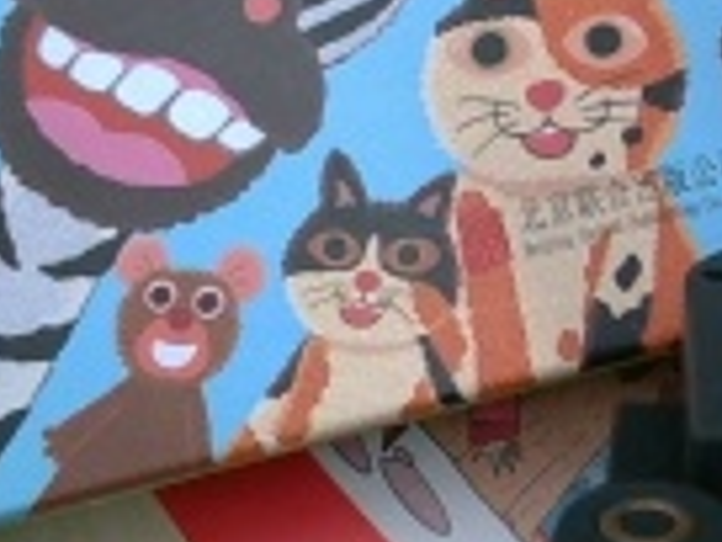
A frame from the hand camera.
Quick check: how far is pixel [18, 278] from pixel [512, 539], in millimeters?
50
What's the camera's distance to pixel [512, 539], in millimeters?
114
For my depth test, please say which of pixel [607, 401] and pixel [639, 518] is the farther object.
pixel [607, 401]
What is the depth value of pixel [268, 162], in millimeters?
103
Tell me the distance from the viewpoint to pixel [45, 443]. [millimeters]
104
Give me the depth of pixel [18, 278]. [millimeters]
106
